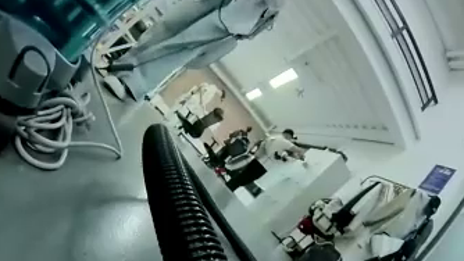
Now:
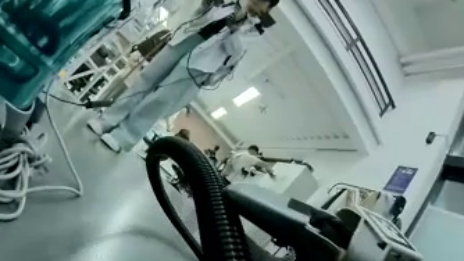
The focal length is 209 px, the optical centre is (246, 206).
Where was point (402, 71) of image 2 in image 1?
[447, 66]
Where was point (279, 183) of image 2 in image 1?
[310, 171]
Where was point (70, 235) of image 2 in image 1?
[109, 194]
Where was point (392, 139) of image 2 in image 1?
[431, 136]
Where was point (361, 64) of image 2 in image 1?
[406, 54]
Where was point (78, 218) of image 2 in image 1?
[118, 178]
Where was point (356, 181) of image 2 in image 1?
[391, 175]
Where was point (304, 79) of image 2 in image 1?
[346, 65]
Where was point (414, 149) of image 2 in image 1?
[454, 149]
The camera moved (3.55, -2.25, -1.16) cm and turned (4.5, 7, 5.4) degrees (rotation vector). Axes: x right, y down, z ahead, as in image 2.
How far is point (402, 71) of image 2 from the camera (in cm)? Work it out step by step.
In image 1: (447, 66)
Lens distortion: too large to triangulate
Estimated depth ≈ 318.0 cm
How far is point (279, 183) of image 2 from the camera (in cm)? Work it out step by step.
In image 1: (310, 171)
Lens distortion: small
With the camera's turn undone = (310, 171) rotated by (-4.5, -7, -5.4) degrees = (280, 184)
Shift in x = 280 - 279 = 1 px, too small to triangulate
Estimated depth ≈ 330.9 cm
